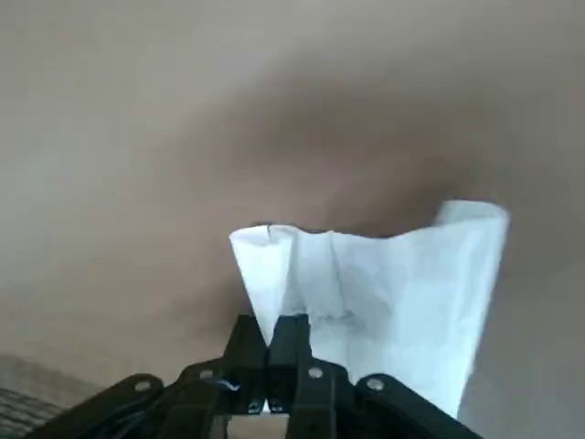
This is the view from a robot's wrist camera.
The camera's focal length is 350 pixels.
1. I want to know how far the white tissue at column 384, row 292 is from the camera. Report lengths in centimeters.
14.7 cm
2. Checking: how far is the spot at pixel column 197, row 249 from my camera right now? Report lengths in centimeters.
16.5 cm
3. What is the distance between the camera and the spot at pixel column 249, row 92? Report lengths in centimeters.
13.2 cm
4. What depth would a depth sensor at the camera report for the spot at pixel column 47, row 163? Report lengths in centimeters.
15.8 cm
